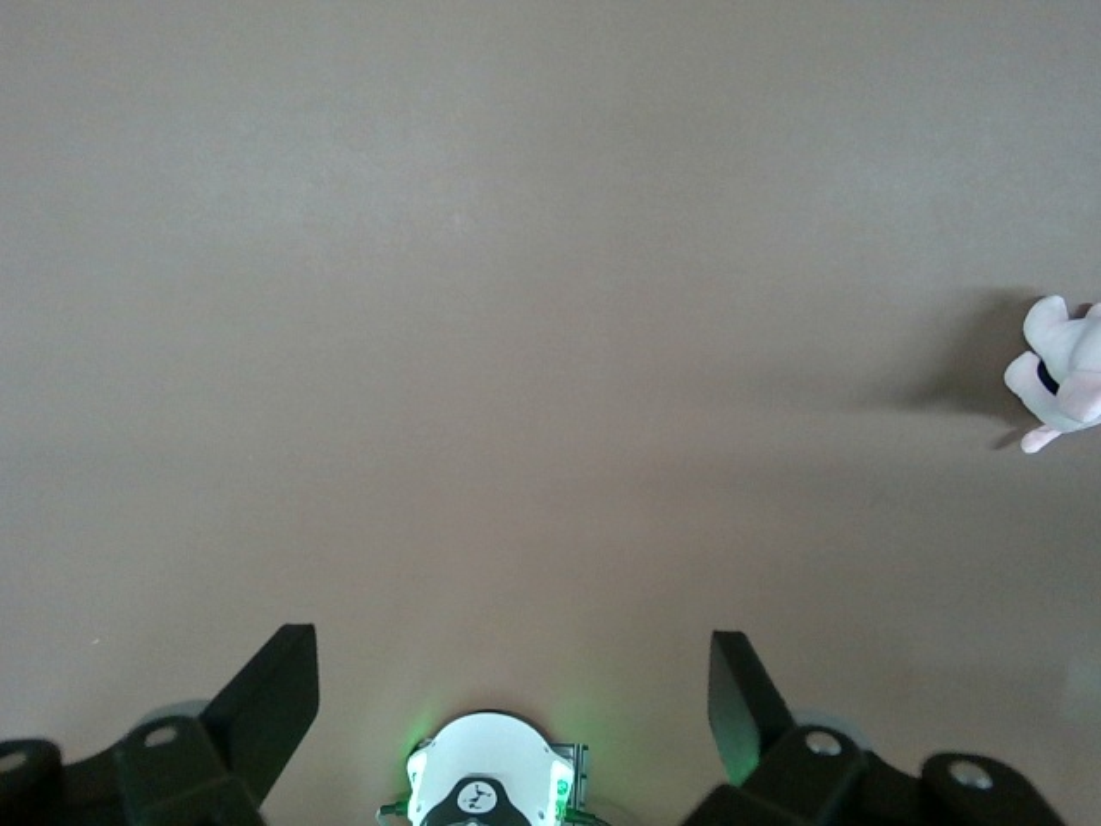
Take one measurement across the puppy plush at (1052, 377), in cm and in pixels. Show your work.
Physical size ~ 12.5 cm
Endpoints: (1052, 296), (1052, 437)
Size in the image = 437 - 296 = 141 px
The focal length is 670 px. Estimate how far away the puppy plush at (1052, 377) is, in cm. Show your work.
Depth = focal length * physical size / size in the image = 670 * 12.5 / 141 = 59.4 cm
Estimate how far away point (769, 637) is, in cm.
67.2
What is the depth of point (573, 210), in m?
0.584
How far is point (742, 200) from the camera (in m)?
0.577
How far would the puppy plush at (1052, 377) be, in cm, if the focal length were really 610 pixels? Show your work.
Depth = focal length * physical size / size in the image = 610 * 12.5 / 141 = 54.1 cm
